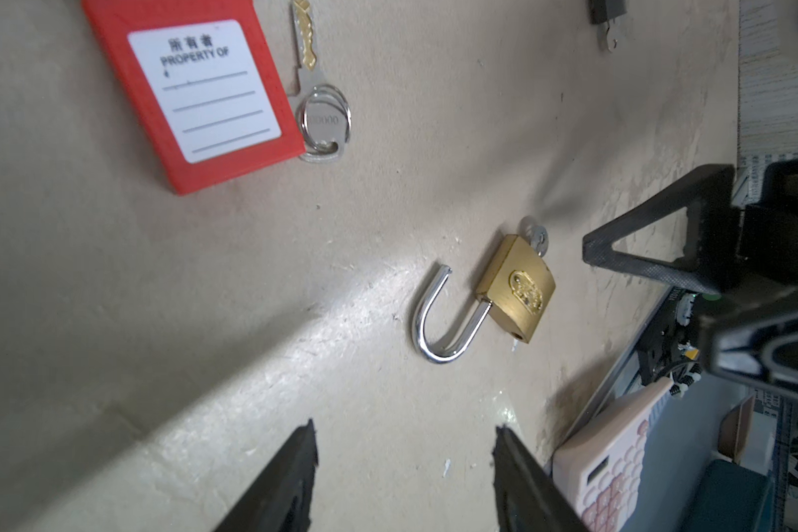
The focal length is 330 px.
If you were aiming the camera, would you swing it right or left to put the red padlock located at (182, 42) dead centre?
Left.

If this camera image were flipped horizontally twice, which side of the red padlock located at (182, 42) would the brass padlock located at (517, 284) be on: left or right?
Right.

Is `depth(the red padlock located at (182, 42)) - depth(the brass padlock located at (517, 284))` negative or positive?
Negative.

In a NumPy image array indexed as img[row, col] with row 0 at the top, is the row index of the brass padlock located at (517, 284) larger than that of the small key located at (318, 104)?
Yes.

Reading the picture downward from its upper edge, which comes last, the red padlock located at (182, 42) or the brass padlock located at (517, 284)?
The brass padlock.

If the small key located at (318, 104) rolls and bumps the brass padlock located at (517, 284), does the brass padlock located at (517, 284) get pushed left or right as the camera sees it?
Right.

